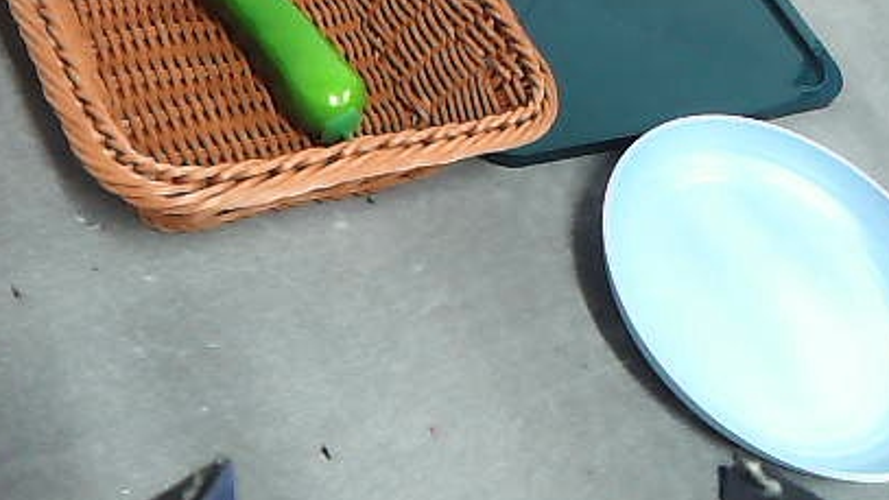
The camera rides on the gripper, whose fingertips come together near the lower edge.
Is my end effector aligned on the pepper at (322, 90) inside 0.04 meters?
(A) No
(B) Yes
(A)
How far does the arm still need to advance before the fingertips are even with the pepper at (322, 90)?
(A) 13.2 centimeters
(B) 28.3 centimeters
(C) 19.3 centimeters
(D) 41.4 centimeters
(B)
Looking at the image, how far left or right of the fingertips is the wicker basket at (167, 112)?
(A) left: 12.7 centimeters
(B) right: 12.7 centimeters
(A)
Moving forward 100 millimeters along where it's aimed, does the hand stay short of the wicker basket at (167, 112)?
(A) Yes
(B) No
(A)
